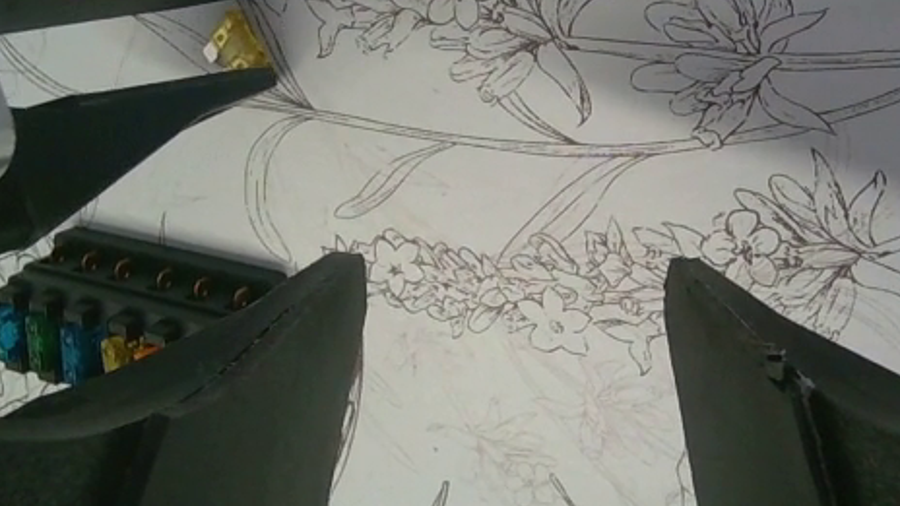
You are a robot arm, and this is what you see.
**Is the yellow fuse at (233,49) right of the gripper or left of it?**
left

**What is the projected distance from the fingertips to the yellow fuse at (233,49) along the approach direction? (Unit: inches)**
3.7

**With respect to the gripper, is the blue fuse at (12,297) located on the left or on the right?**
left

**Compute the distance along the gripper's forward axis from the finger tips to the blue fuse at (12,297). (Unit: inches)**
1.8

